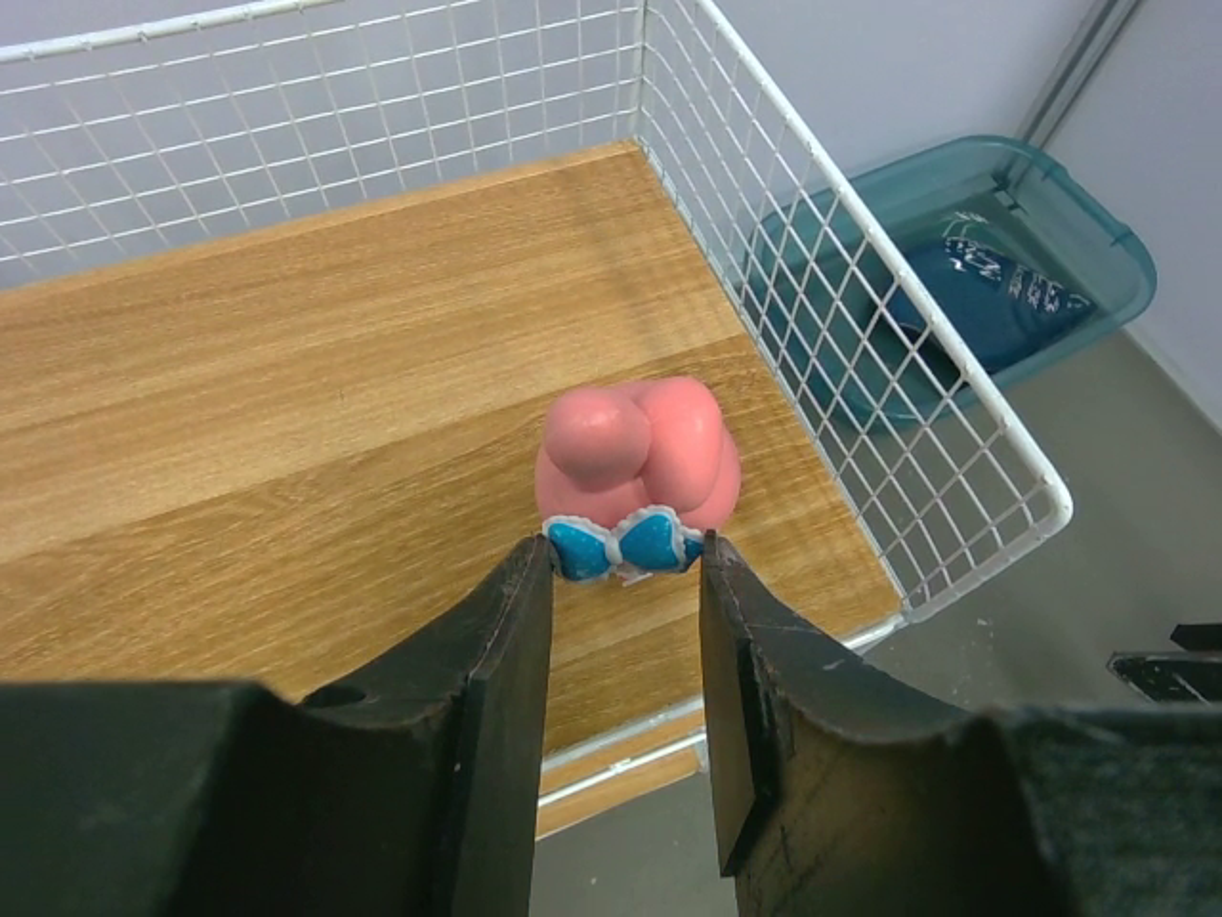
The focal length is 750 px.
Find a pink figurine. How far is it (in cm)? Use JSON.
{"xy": [638, 472], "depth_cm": 14.0}
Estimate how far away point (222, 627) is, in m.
0.186
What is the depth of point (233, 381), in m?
0.219
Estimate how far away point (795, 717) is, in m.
0.063
